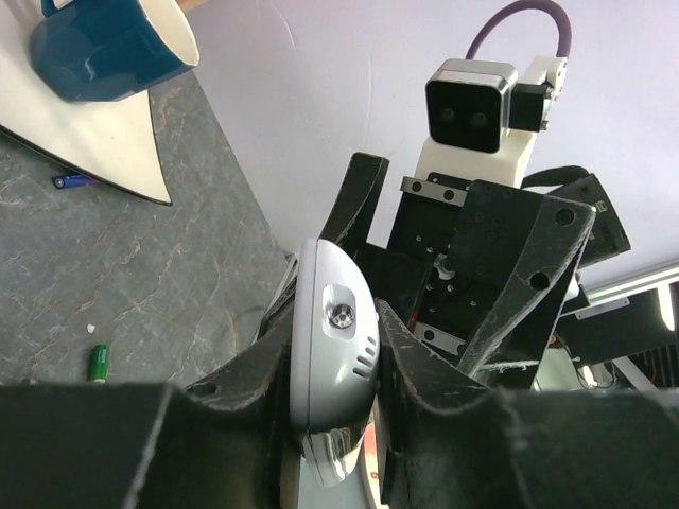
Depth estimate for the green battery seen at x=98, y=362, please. ~29.5 centimetres
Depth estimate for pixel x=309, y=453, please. ~9.2 centimetres
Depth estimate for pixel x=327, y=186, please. ~77.4 centimetres
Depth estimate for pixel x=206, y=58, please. ~69.0 centimetres
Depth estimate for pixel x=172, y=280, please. ~42.6 centimetres
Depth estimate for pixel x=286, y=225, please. ~80.2 centimetres
